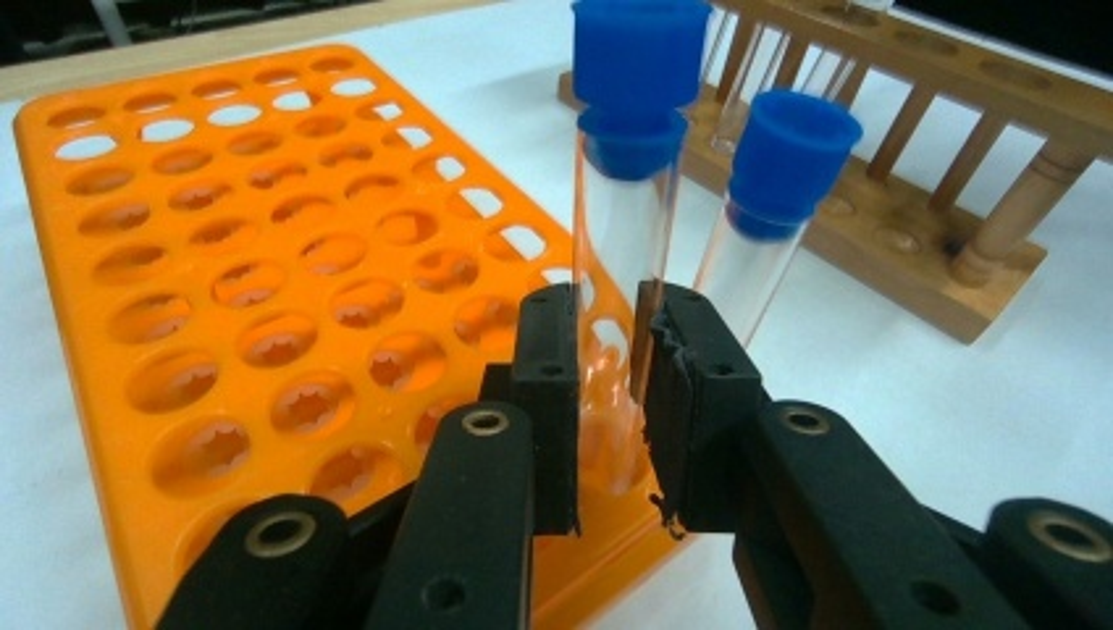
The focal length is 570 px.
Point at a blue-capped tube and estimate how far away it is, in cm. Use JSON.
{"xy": [801, 135], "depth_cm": 7.9}
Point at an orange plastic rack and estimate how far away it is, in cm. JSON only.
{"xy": [300, 255], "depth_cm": 15.6}
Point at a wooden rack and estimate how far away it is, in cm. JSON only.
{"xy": [948, 261], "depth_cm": 23.1}
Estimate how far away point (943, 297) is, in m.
0.218
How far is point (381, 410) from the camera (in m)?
0.124
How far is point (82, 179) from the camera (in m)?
0.173
